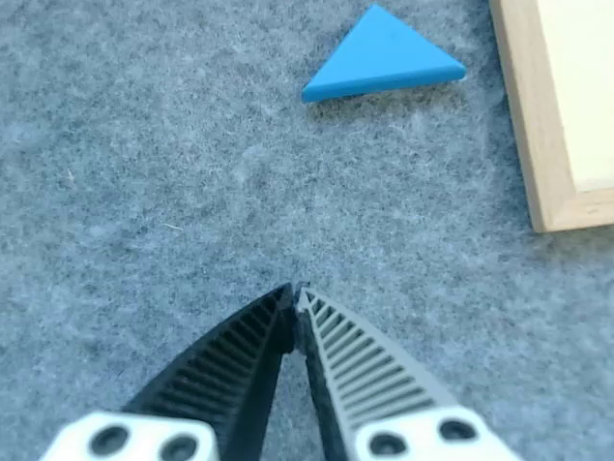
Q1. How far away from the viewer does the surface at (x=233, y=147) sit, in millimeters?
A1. 138 millimeters

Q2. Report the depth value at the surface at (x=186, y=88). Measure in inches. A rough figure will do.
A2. 6 inches

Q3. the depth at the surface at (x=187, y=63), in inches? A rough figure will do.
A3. 6 inches

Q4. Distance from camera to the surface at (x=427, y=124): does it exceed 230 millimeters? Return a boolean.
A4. false

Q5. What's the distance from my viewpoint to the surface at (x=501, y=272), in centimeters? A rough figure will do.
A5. 13 centimeters

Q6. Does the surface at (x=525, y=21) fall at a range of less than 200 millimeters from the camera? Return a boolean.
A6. true

